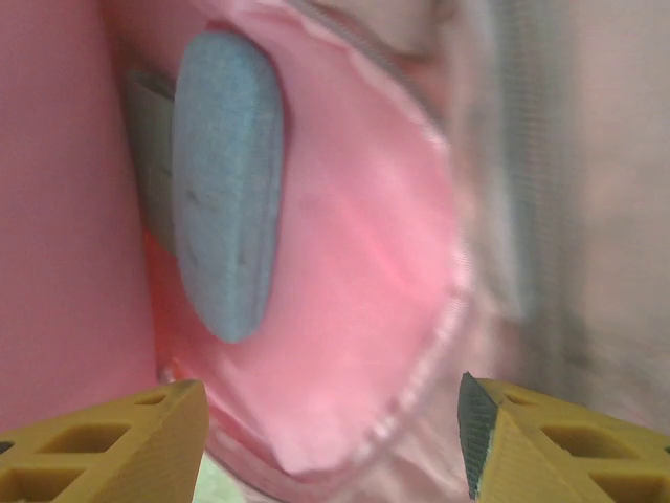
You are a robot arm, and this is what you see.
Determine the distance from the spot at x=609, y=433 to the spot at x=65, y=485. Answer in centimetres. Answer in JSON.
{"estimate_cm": 8.4}
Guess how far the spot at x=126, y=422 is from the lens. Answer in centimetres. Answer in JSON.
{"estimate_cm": 7.0}
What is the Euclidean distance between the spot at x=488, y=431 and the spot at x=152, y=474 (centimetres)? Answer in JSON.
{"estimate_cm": 6.0}
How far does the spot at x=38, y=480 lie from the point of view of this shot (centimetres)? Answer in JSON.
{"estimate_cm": 5.9}
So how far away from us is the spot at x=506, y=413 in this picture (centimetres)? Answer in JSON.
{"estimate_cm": 7.3}
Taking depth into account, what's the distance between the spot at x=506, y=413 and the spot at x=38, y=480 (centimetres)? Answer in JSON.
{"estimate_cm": 7.4}
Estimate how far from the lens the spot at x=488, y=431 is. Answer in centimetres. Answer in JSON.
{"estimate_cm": 7.8}
